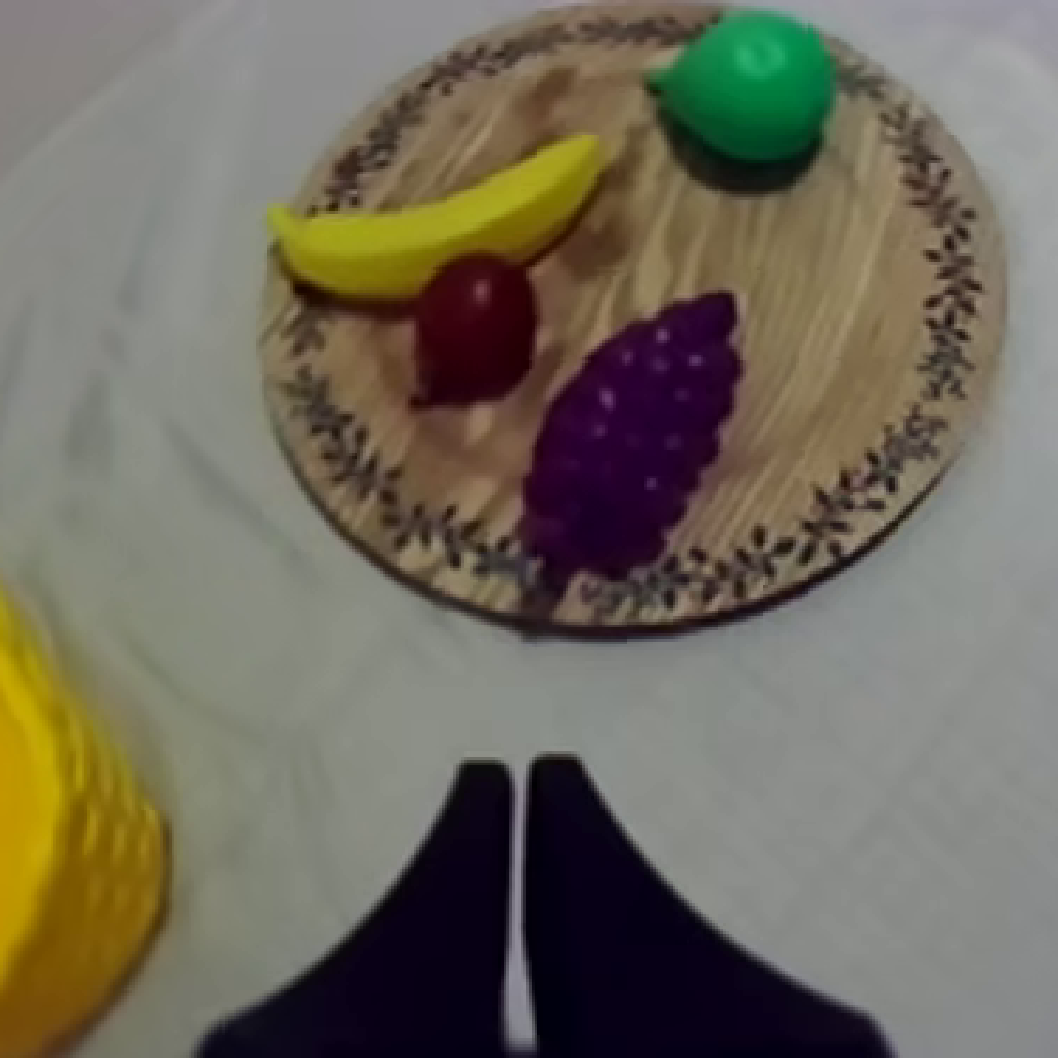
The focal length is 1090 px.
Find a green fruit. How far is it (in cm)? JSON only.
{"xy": [744, 85], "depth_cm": 43.0}
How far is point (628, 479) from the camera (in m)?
0.38
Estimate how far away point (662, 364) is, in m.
0.38
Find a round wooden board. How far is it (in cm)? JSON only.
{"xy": [856, 254], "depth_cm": 43.4}
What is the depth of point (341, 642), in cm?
43.3
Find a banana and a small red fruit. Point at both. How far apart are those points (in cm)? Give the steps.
Banana: pixel (364, 254), depth ≈ 45.4 cm
Small red fruit: pixel (476, 310), depth ≈ 41.9 cm
Offset across the image ≈ 5.9 cm
Depth offset = 45.4 − 41.9 = 3.5 cm
Total distance = √(offset across the image² + depth offset²) = √(5.9² + 3.5²) = 6.9 cm
